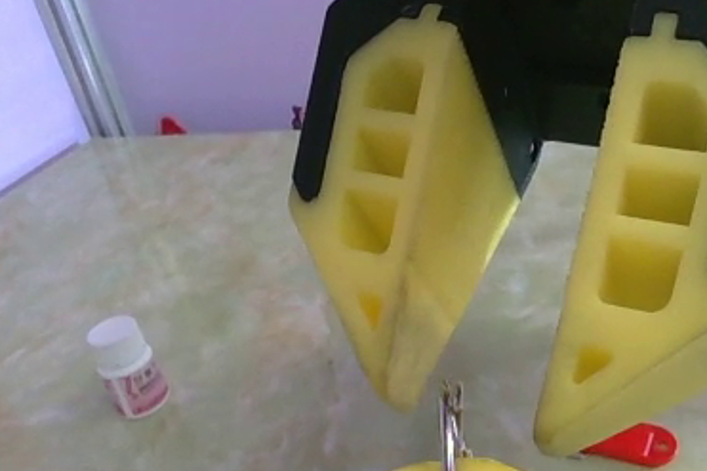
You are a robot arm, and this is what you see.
**If the small white bottle @ (138, 386) and the small red key @ (645, 447) are sorted by x with reverse=True, which ends up last, the small red key @ (645, 447) or the small white bottle @ (138, 386)?
A) the small white bottle
B) the small red key**
A

**Which direction, left or right, is a sideways-moving arm going if it passes over the small white bottle @ (138, 386) before the small red key @ (645, 447)?
A) left
B) right**
B

